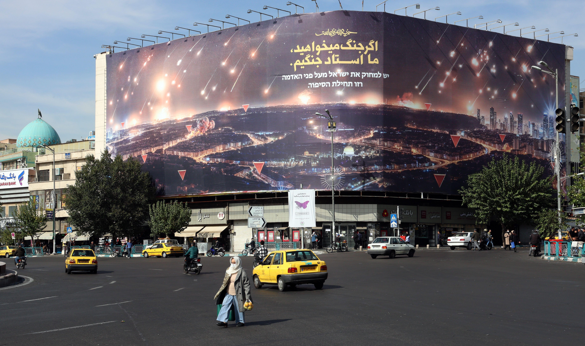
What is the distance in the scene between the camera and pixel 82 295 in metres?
17.0

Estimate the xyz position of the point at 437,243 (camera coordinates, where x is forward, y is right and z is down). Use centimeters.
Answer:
(5644, 1474, 715)

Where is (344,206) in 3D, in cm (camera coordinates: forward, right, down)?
(5316, 495, 318)

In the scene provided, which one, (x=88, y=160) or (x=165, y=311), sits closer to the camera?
(x=165, y=311)

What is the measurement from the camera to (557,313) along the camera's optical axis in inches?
448

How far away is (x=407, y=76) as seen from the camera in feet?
180

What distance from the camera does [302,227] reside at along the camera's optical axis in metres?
48.1

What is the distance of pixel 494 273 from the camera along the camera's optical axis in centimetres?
2123

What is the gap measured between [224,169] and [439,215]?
2248 centimetres

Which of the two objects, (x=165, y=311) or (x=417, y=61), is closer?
(x=165, y=311)

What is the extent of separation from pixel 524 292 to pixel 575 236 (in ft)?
54.2

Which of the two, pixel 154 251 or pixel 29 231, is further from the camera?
pixel 29 231

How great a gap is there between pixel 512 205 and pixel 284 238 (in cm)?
2125

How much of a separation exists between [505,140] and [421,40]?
45.8 ft

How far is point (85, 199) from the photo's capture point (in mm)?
54188

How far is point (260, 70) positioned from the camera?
184ft

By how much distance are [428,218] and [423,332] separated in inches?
1880

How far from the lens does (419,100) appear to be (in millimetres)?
54812

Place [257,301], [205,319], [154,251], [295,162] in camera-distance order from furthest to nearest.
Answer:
[295,162], [154,251], [257,301], [205,319]

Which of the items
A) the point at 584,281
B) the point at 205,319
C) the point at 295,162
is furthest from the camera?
the point at 295,162

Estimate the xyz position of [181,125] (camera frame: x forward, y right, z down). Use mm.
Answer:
(59594, -11941, -5104)

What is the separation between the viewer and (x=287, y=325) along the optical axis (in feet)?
34.8

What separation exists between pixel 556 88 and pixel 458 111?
22.1 m
